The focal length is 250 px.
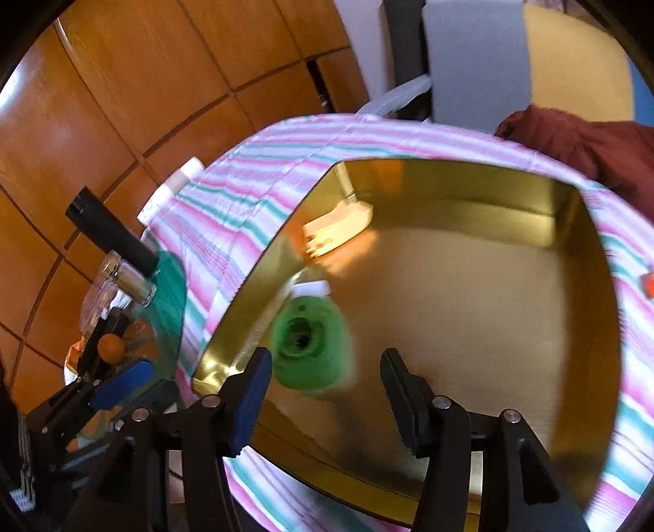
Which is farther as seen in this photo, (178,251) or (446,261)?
(178,251)

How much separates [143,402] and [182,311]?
0.202m

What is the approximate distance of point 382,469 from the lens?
12.9cm

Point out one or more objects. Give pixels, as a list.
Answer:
- gold tin (589, 228)

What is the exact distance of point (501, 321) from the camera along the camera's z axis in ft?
0.508

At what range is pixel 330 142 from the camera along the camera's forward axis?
1.378 ft

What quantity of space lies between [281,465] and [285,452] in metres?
0.030

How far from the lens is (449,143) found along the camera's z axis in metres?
0.300

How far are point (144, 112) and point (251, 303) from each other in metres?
0.760

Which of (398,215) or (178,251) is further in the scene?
(178,251)

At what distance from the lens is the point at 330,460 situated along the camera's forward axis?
14.3 cm

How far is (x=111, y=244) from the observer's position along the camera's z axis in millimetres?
293

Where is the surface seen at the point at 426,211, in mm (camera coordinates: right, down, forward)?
(106, -77, 239)

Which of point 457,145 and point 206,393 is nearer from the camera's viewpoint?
point 206,393

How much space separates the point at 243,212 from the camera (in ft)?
1.220

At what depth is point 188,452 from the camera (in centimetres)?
4.9

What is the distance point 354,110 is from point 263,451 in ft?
4.511

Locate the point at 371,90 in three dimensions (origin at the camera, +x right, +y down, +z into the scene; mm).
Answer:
(258, -1081, 1068)
